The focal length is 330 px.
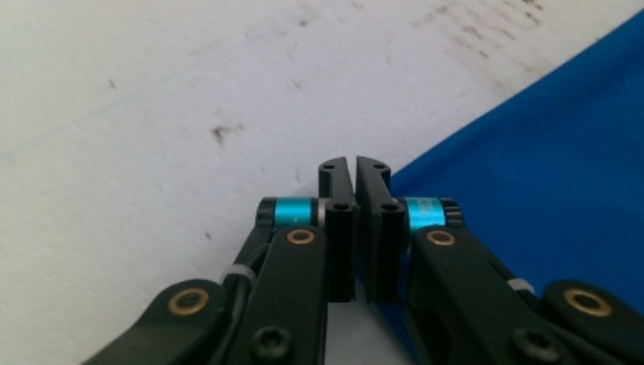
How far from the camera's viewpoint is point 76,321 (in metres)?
0.104

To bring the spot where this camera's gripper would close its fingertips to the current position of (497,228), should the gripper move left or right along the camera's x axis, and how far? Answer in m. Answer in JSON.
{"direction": "right", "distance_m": 0.054}

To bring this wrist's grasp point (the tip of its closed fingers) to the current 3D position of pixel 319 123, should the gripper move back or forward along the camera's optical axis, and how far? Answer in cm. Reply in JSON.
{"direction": "forward", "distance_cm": 2.9}

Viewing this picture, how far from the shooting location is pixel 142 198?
0.124 meters

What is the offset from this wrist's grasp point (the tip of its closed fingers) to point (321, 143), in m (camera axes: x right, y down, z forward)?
(-0.010, -0.018, 0.025)

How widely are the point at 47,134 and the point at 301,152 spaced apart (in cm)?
10.6

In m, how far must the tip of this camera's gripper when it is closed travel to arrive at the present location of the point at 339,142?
0.032

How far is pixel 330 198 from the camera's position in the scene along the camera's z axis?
0.292 feet

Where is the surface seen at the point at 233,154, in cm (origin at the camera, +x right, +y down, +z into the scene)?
(-3.6, -1.1, 13.3)

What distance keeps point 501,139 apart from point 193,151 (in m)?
0.127

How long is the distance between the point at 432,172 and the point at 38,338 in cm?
14.1

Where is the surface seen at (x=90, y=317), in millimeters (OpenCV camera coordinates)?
(-74, 43, 105)

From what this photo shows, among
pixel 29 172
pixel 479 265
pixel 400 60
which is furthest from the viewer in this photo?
pixel 400 60

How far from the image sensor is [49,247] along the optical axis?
0.377 ft

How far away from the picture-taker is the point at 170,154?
13.3 cm

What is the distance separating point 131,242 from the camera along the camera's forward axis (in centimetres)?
11.6

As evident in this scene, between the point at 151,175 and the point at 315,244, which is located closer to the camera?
the point at 315,244

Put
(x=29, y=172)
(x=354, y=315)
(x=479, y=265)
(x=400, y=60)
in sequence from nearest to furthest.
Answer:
(x=479, y=265), (x=354, y=315), (x=29, y=172), (x=400, y=60)

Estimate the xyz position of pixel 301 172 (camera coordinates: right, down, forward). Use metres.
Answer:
(-0.008, -0.004, 0.130)

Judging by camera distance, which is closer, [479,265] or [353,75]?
[479,265]

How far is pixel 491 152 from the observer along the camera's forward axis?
134 millimetres

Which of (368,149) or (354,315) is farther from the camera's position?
(368,149)

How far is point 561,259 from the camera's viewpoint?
4.49 inches

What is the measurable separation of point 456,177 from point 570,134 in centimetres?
5.8

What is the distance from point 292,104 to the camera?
0.477 ft

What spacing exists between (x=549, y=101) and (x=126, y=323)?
18.8cm

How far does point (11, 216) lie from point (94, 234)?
3.3cm
